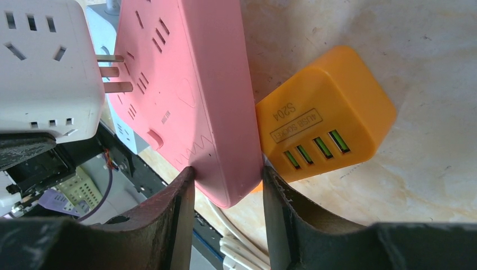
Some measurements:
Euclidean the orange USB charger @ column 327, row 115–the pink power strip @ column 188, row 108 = 63mm
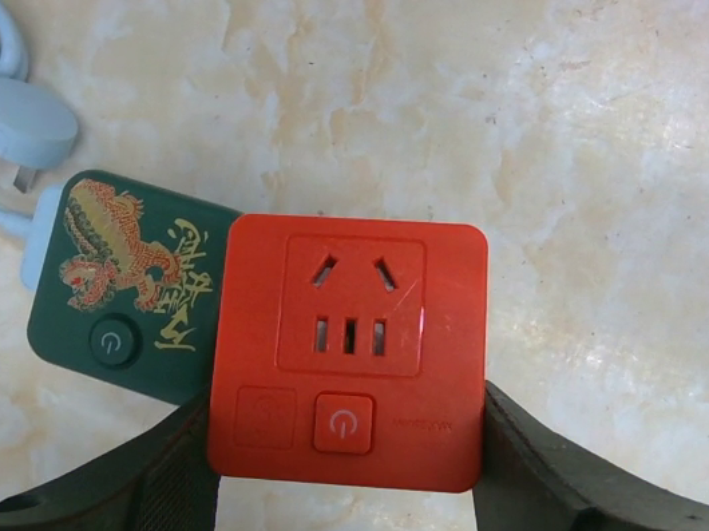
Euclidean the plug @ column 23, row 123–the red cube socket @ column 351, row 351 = 176mm
